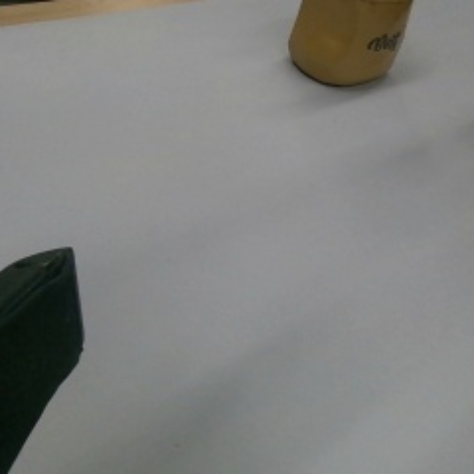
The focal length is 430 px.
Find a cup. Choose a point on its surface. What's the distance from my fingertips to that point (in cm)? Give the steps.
Where the fingertips would meet: at (277, 265), depth ≈ 11.4 cm
Cup: at (352, 38), depth ≈ 28.9 cm
Ahead = object depth − fingertip depth = 28.9 − 11.4 = 17.5 cm
Right of the fingertips ≈ 6.6 cm
Down from the fingertips ≈ -14.2 cm
Total distance = √(ahead² + right² + down²) = √(17.5² + 6.6² + (-14.2)²) = 23.5 cm
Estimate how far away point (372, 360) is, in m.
0.166
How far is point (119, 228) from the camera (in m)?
0.199
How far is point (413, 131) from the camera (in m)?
0.286
